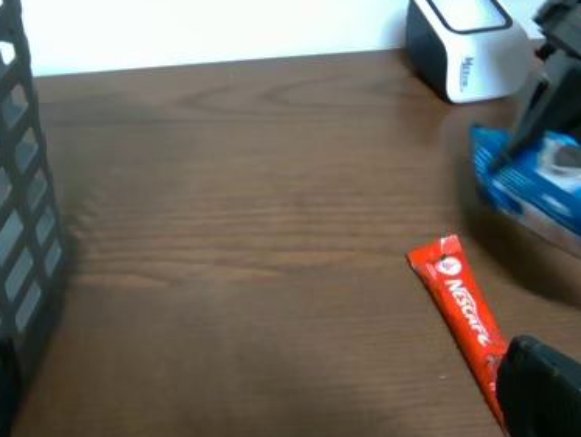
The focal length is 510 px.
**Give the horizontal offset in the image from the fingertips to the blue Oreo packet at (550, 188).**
155 mm to the right

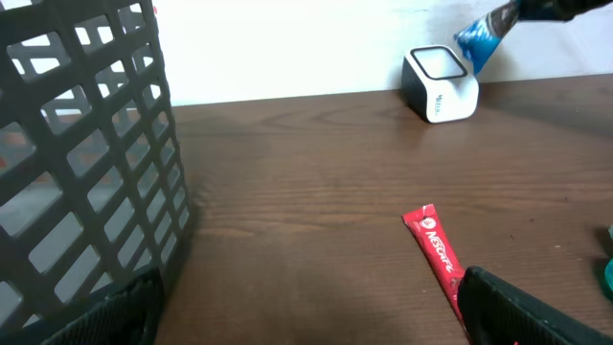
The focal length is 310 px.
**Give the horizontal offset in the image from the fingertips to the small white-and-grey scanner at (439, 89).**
191 mm to the right

